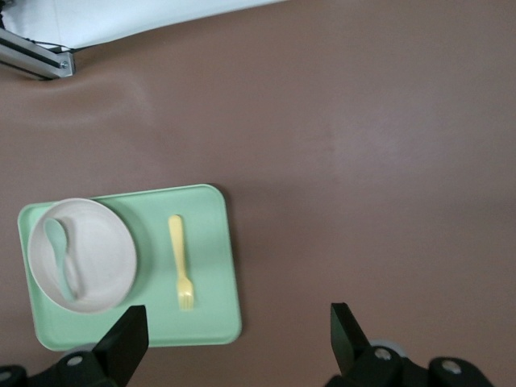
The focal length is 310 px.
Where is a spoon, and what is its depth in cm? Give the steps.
Position in the image: (54, 230)
Edges: (52, 218), (73, 300)
Size in the image = sqrt((73 - 52)^2 + (300 - 218)^2) = 85 px
True size: about 14.7 cm
Depth = focal length * true size / size in the image = 310 * 14.7 / 85 = 53.6 cm
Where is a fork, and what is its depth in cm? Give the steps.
Position in the image: (185, 286)
Edges: (175, 214), (187, 309)
Size in the image = sqrt((187 - 175)^2 + (309 - 214)^2) = 96 px
True size: about 16.0 cm
Depth = focal length * true size / size in the image = 310 * 16.0 / 96 = 51.7 cm
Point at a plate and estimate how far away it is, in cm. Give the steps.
Position in the image: (101, 257)
Edges: (42, 216), (123, 297)
Size in the image = sqrt((123 - 42)^2 + (297 - 216)^2) = 115 px
True size: about 19.3 cm
Depth = focal length * true size / size in the image = 310 * 19.3 / 115 = 52.0 cm
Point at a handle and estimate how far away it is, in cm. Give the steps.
Position in the image: (174, 221)
Edges: (174, 215), (180, 276)
Size in the image = sqrt((180 - 174)^2 + (276 - 215)^2) = 61 px
True size: about 10.2 cm
Depth = focal length * true size / size in the image = 310 * 10.2 / 61 = 51.8 cm
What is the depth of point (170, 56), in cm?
49.7
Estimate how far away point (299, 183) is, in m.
0.484
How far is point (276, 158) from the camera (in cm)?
48.6
